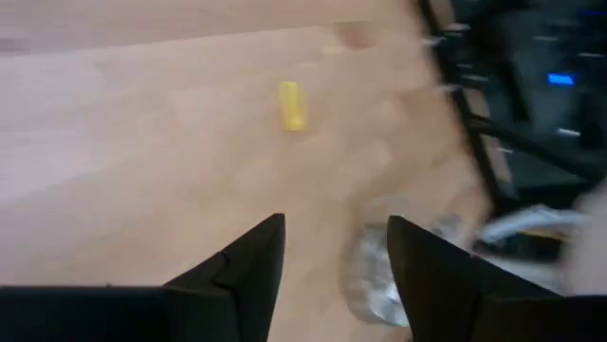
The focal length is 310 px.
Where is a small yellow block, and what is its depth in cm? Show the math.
Location: (289, 94)
Endpoints: (288, 82), (296, 130)
Size in the image = sqrt((296 - 288)^2 + (130 - 82)^2) = 49 px
True size ≈ 6.4 cm
Depth = focal length * true size / size in the image = 310 * 6.4 / 49 = 40.5 cm
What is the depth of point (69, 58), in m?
0.242
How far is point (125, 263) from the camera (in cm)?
24.2
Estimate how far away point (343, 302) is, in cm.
38.3
